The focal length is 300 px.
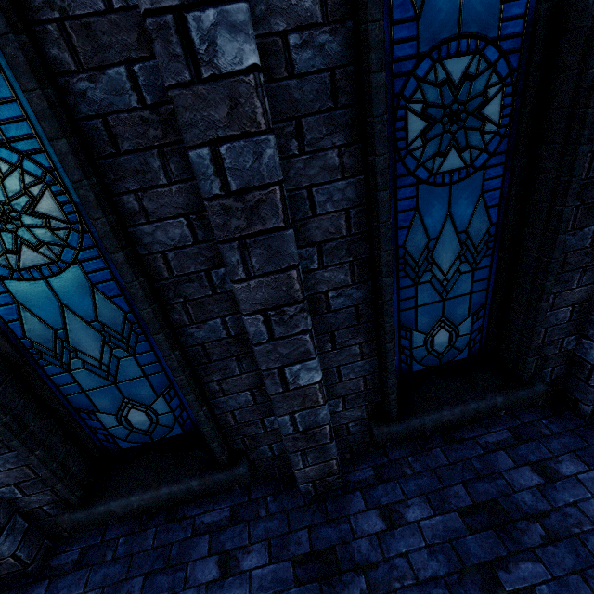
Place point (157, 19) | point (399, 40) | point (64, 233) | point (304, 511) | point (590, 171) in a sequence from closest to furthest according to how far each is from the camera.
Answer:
point (157, 19) < point (399, 40) < point (64, 233) < point (590, 171) < point (304, 511)

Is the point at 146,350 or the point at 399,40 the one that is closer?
the point at 399,40

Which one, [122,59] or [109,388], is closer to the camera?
[122,59]

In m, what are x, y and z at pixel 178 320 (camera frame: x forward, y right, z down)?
(2.14, -0.85, 0.17)

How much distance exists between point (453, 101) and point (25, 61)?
2.36 meters

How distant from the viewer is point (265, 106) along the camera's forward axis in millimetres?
1413

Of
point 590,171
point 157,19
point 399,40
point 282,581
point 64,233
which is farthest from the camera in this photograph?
point 282,581

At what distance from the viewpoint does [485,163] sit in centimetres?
221

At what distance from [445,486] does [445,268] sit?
206cm

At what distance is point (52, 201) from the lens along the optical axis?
1.88 metres

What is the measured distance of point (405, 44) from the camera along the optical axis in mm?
1798

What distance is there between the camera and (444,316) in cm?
282

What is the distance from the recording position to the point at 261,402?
2.63 metres

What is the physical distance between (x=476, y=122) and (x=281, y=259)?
66.9 inches

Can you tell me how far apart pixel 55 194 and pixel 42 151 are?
9.5 inches

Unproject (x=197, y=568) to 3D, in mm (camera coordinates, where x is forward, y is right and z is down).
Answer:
(2617, -879, 2392)

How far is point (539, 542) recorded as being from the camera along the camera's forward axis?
7.70ft

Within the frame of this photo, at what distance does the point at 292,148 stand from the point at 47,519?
4031mm

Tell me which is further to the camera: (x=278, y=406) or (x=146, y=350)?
(x=146, y=350)

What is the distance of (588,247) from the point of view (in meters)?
2.42

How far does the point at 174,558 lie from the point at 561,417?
4113 mm

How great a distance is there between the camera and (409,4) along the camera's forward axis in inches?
67.5

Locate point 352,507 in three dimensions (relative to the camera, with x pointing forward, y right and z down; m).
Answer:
(2.80, 0.52, 1.99)
